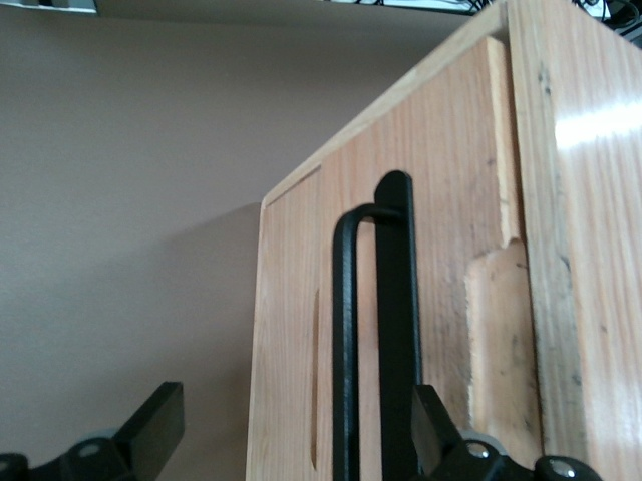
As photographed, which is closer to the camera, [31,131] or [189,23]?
[31,131]

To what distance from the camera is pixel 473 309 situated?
0.134 metres

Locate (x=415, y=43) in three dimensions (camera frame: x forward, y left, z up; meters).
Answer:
(0.557, -0.132, 0.291)

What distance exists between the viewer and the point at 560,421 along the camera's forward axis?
0.112 metres

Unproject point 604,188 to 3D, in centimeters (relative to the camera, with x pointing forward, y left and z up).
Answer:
(13.0, -9.4, 1.9)

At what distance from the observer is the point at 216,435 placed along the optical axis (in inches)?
14.19

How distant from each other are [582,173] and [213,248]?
32.7 centimetres

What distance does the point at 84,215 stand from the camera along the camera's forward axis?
0.342 metres

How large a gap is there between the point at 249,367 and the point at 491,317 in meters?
0.299

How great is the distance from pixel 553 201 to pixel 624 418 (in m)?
0.069

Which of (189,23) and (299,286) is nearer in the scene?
(299,286)

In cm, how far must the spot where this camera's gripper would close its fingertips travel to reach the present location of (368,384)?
3.7

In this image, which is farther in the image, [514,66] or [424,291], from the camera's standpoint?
[424,291]

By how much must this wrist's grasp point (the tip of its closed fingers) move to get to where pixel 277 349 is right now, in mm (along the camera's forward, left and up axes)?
(161, 27, -34)

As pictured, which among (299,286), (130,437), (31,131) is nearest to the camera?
(130,437)

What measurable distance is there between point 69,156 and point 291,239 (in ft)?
0.713

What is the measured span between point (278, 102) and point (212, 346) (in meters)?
0.275

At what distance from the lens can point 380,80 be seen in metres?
0.517

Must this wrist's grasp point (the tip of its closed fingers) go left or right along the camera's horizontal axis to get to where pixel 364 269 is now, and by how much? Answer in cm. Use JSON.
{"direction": "right", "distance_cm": 3.2}

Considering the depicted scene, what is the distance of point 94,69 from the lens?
36.4 centimetres

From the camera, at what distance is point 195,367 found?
0.362 metres

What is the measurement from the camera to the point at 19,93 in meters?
0.334

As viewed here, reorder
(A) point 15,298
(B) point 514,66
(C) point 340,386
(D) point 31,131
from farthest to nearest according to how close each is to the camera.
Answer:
1. (D) point 31,131
2. (A) point 15,298
3. (C) point 340,386
4. (B) point 514,66

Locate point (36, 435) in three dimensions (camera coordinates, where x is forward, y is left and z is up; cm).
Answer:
(30.2, 22.4, -14.8)

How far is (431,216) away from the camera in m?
0.156

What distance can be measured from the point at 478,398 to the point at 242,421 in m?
0.301

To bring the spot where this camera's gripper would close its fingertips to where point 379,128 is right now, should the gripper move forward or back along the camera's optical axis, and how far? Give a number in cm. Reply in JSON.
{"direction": "forward", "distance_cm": 3.3}
